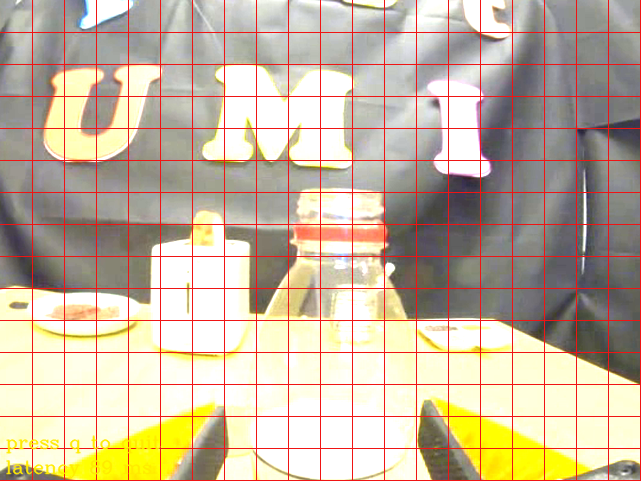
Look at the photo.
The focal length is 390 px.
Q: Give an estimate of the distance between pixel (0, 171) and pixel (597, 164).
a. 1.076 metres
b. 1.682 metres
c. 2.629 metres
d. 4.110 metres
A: b. 1.682 metres
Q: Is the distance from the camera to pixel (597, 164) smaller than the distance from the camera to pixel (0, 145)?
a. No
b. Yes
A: a. No
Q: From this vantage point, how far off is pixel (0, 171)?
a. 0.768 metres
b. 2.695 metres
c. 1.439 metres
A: a. 0.768 metres
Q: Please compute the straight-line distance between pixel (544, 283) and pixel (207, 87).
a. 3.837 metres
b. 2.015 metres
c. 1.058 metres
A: c. 1.058 metres
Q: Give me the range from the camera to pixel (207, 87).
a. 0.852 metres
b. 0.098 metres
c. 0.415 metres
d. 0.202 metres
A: a. 0.852 metres
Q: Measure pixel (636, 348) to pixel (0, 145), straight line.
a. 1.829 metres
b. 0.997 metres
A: a. 1.829 metres
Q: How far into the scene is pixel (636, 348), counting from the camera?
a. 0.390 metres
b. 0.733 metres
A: b. 0.733 metres
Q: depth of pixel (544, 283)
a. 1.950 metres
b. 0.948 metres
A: b. 0.948 metres
